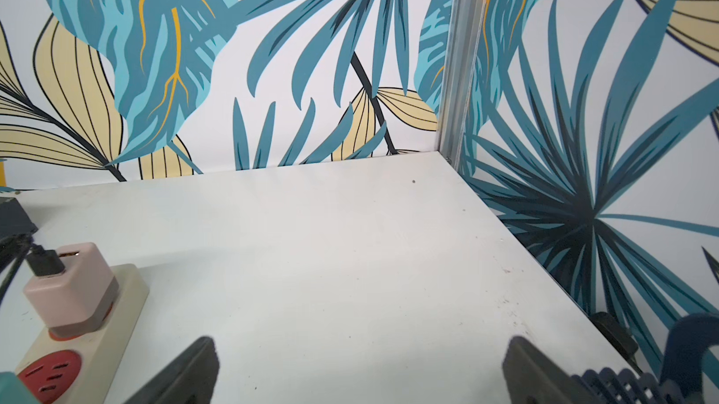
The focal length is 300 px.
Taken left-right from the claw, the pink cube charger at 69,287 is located 188 millimetres left.
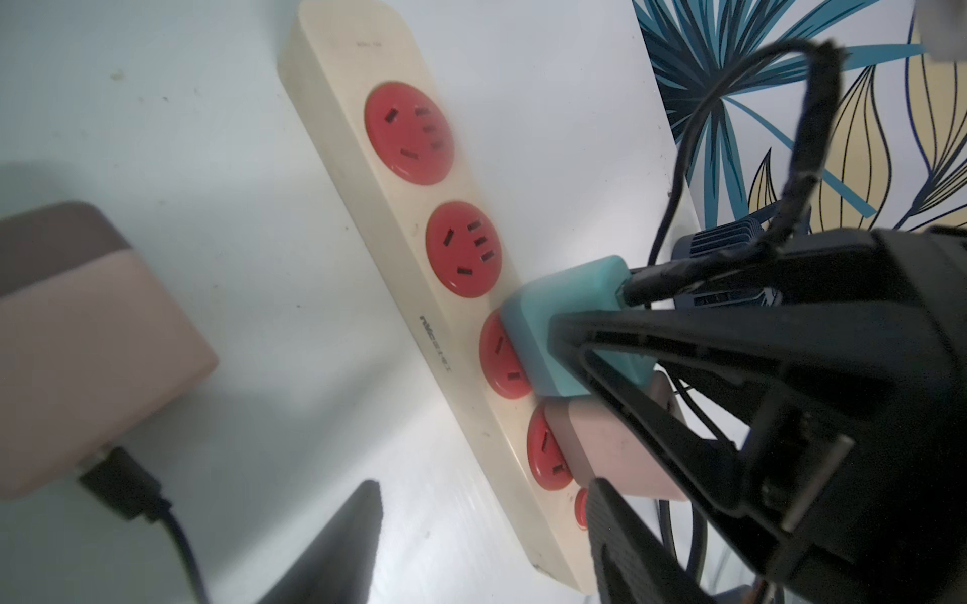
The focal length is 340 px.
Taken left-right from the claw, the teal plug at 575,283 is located 32 millimetres right.
